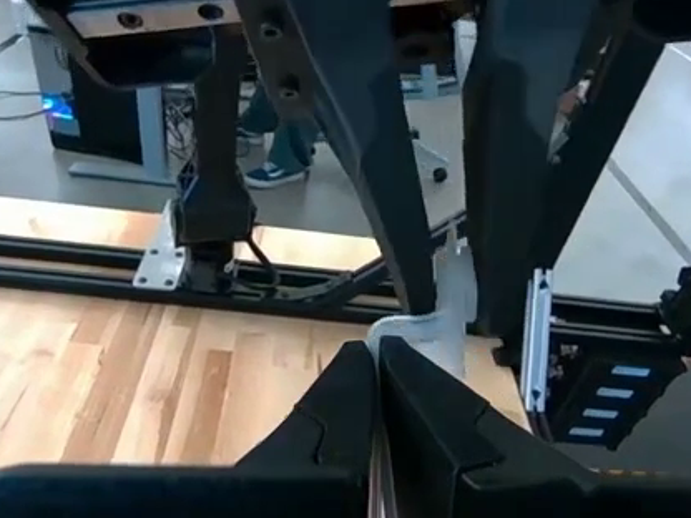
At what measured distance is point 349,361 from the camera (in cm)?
9.1

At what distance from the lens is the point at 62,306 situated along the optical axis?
0.59 m

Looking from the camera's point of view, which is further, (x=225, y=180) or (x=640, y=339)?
(x=640, y=339)

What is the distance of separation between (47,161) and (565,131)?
2267 mm

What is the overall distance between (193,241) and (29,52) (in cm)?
325.1

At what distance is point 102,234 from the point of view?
701mm

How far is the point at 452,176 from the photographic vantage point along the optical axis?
8.666ft

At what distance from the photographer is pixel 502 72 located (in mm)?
104

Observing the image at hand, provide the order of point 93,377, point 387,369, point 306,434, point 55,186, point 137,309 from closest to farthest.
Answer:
point 306,434 < point 387,369 < point 93,377 < point 137,309 < point 55,186

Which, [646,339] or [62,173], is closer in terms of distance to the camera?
[646,339]

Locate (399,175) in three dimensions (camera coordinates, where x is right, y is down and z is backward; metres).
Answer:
(0.010, -0.016, -0.105)

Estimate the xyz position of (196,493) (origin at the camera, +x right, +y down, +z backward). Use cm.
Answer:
(-0.9, 1.5, -3.3)

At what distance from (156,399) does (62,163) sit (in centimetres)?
205.9

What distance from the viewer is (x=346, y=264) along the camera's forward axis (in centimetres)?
72.5

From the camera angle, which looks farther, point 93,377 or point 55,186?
point 55,186

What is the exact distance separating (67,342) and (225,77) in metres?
0.33

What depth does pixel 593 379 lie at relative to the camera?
0.69 m

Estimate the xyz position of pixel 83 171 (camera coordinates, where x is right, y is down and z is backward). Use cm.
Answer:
(-109.6, -36.5, -219.6)

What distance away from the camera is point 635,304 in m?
0.72

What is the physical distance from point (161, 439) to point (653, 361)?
0.58m

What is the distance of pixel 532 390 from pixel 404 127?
1.797ft

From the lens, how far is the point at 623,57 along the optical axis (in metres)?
0.47

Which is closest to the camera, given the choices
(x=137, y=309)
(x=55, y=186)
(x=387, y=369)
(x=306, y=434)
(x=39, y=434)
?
(x=306, y=434)
